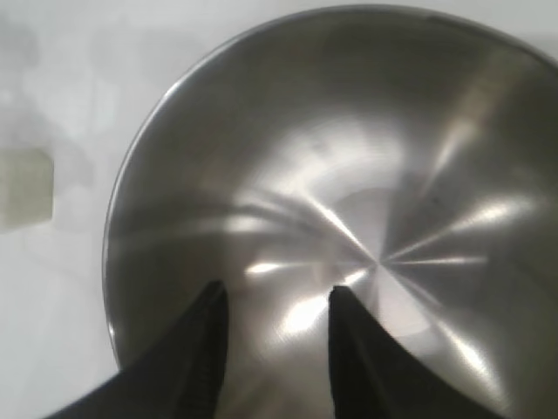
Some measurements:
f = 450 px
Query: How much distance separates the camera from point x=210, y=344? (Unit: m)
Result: 0.094m.
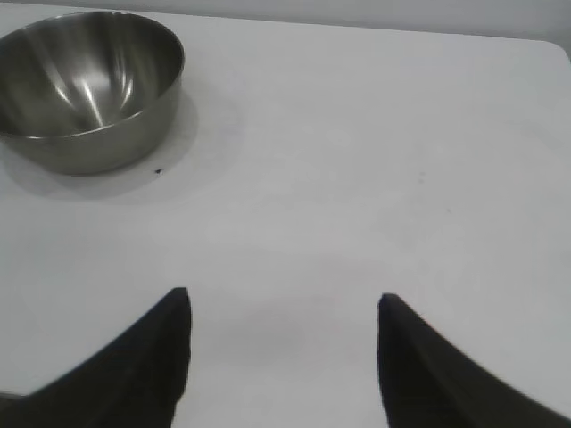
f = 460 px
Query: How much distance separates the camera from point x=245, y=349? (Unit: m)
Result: 0.334m.
